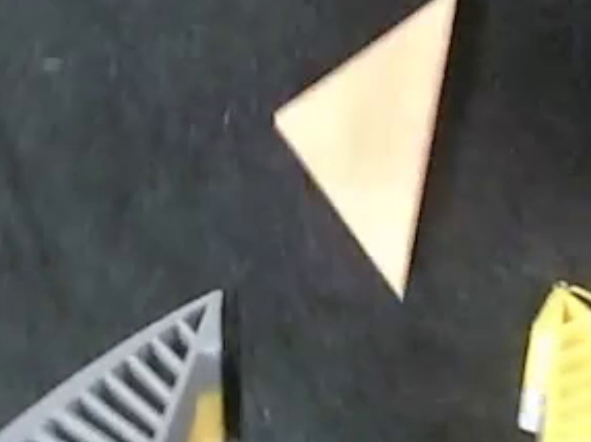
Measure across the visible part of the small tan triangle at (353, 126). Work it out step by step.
True size ≈ 2.5 cm
Edges: (275, 112), (432, 141)
Size in the image = √((432 − 275)² + (141 − 112)²) = 160 px
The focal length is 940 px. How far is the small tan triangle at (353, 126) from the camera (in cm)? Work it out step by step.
Distance from the camera = focal length × true size ÷ size in the image = 940 × 2.5 ÷ 160 = 14.7 cm
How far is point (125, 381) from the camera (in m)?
0.11
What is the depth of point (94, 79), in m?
0.15
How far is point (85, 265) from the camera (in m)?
0.16
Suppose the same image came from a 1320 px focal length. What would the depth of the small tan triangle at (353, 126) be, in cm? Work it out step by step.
Distance from the camera = focal length × true size ÷ size in the image = 1320 × 2.5 ÷ 160 = 20.6 cm
